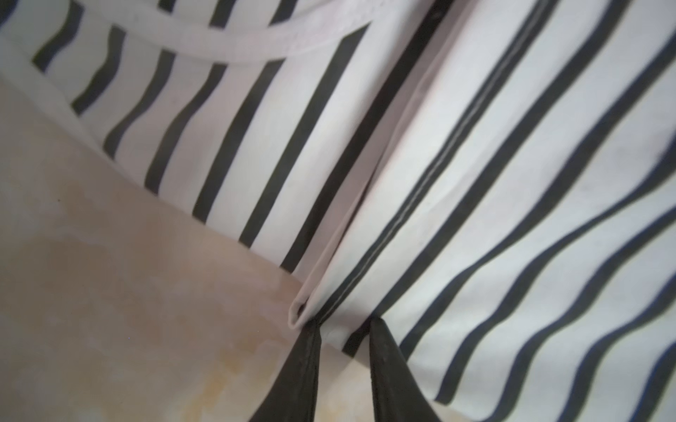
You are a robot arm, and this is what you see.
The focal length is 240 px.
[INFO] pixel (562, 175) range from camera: 7 cm.
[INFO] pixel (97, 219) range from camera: 10 cm.
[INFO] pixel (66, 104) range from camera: 9 cm.
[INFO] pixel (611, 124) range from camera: 6 cm.
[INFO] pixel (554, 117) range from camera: 6 cm.
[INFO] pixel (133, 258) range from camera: 10 cm.
